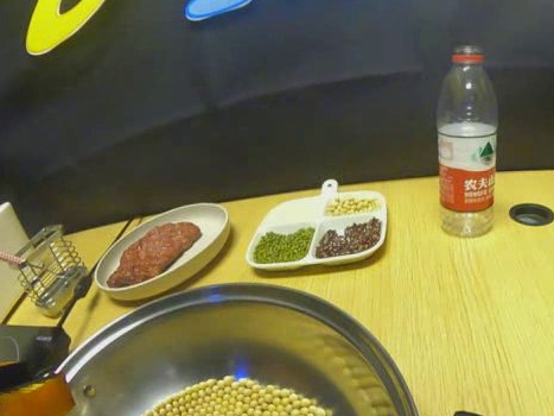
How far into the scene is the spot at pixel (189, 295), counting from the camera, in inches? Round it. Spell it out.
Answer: eleven inches
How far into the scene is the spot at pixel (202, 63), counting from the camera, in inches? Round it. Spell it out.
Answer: twenty-two inches
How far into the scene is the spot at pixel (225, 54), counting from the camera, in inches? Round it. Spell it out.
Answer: twenty-one inches
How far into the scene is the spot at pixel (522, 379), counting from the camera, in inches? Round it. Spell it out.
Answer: seven inches
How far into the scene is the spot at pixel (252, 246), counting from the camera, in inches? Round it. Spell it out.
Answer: eighteen inches
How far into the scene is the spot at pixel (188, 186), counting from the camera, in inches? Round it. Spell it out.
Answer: twenty-six inches
